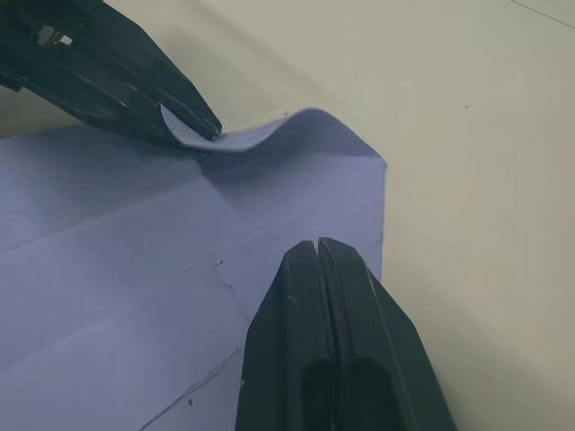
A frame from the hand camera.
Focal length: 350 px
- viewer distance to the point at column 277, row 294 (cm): 7.1
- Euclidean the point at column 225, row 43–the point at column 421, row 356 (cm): 17.8
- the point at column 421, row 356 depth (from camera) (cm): 6.0
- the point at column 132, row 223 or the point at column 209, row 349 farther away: point at column 132, row 223
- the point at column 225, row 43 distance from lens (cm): 18.4
